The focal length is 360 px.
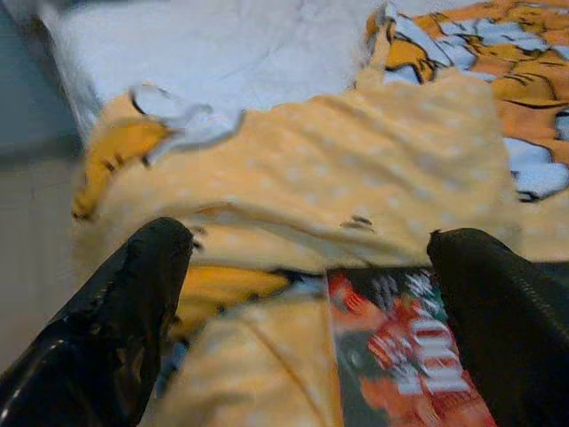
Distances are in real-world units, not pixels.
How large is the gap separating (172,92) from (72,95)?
0.31m

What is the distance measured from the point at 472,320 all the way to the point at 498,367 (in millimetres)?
12

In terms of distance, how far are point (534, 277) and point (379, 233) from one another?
201 millimetres

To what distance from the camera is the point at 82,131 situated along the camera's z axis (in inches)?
26.02

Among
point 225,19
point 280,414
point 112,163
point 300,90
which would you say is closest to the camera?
point 280,414

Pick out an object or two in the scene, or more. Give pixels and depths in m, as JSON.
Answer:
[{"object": "book", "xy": [400, 357], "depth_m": 0.218}]

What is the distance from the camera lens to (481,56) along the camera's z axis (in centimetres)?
60.5

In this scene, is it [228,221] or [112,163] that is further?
[112,163]

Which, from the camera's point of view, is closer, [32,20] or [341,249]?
[341,249]

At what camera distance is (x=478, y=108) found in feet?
1.03

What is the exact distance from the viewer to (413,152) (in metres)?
0.30

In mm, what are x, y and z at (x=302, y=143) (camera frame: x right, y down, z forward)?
(17, -62, 331)

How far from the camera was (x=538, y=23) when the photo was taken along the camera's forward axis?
705mm

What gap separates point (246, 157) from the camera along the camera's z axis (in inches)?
13.03

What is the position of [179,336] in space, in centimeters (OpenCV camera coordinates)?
(-7.1, 8.5, 24.4)

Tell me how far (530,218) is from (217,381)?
0.28 m

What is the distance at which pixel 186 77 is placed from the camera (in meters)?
0.60

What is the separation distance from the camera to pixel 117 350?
0.202ft
